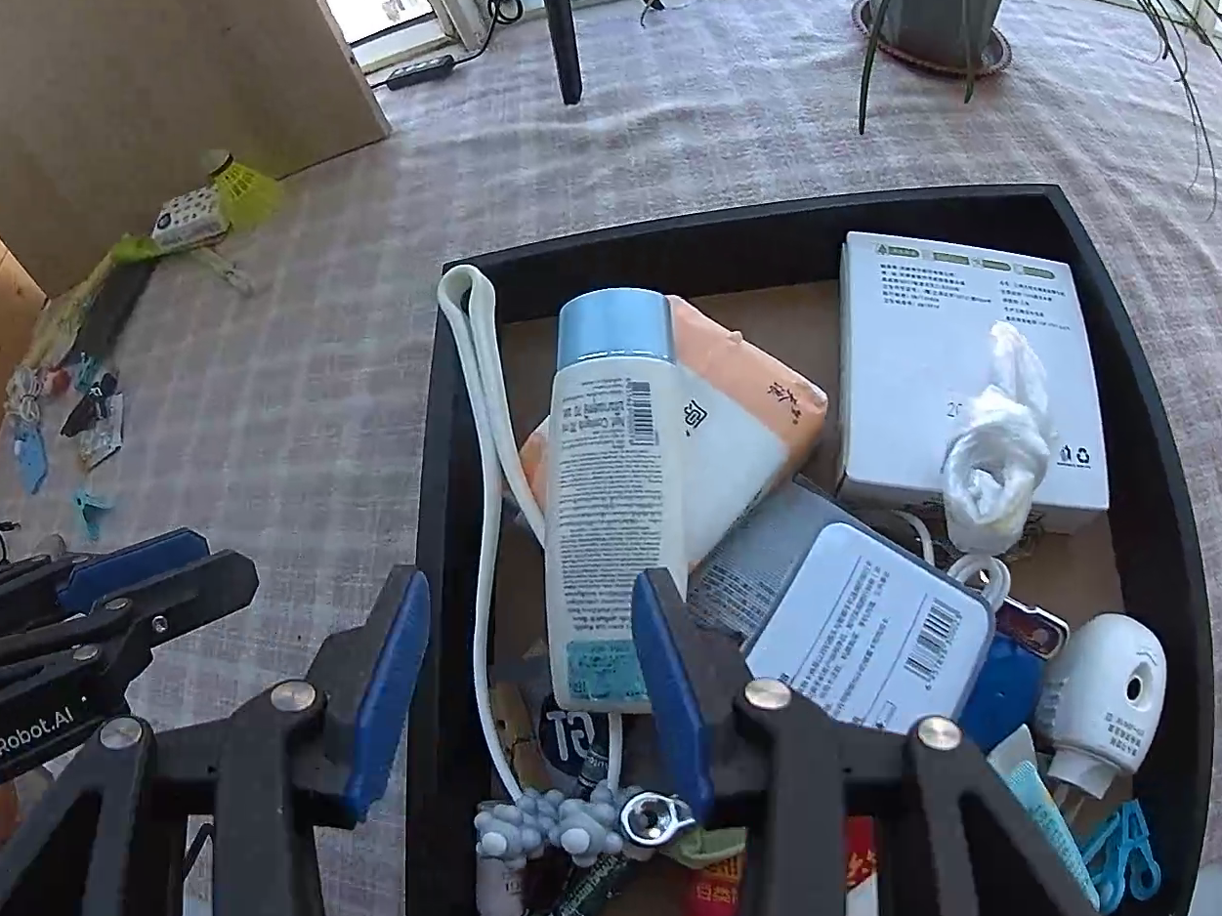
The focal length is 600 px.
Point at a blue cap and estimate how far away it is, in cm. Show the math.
Position in the image: (605, 322)
Opposite edges: (557, 330), (671, 323)
Size in the image = √((671 − 557)² + (330 − 323)²) = 114 px
True size ≈ 3.9 cm
Distance = focal length × true size / size in the image = 600 × 3.9 / 114 = 20.5 cm
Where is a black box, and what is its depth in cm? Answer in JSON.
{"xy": [779, 243], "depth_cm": 23.7}
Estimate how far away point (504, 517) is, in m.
0.223
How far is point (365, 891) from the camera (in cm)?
20.2
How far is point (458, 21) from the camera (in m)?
0.419
